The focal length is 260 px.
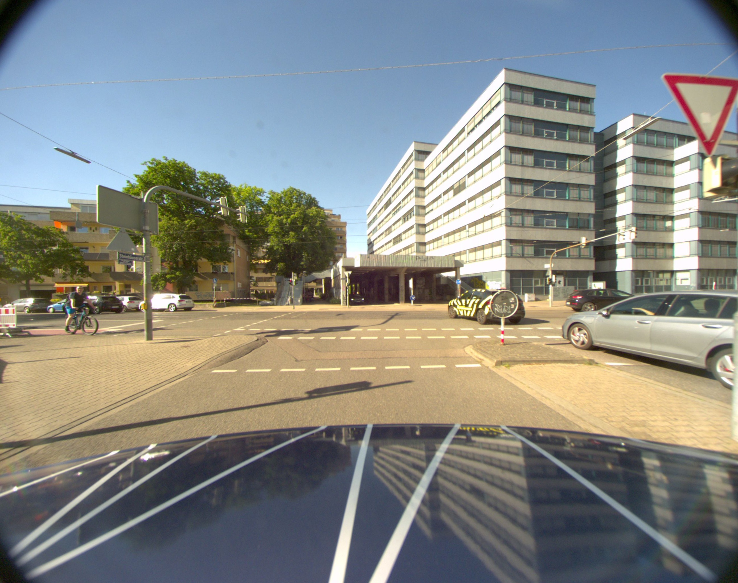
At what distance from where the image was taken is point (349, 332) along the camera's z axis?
10.3 meters

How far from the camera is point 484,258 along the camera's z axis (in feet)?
116

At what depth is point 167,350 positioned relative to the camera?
751cm

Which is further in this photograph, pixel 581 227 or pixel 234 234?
pixel 234 234

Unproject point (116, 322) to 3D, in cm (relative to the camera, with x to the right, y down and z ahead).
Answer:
(-1489, 166, 1519)

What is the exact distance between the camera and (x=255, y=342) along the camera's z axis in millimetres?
8287

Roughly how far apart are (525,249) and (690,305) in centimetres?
3136

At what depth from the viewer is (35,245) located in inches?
1112

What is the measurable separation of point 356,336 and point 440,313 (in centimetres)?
933

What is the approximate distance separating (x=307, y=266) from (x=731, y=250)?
62350 millimetres

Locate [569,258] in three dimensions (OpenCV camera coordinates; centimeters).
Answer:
(2563, -465, 3336)

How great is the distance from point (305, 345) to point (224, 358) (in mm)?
2262

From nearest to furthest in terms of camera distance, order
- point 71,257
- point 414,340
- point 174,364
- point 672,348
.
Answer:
point 672,348 → point 174,364 → point 414,340 → point 71,257

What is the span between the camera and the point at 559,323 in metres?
11.8

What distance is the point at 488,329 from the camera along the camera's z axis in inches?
411

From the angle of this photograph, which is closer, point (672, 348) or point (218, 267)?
point (672, 348)

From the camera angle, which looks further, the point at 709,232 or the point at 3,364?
the point at 709,232

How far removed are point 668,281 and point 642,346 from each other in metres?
48.0

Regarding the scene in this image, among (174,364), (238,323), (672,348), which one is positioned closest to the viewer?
(672,348)

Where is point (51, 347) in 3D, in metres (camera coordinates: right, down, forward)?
(-9.93, 1.66, 8.08)

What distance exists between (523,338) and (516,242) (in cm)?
2757

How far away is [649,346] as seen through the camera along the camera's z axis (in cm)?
476

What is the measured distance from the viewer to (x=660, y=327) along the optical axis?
470 centimetres
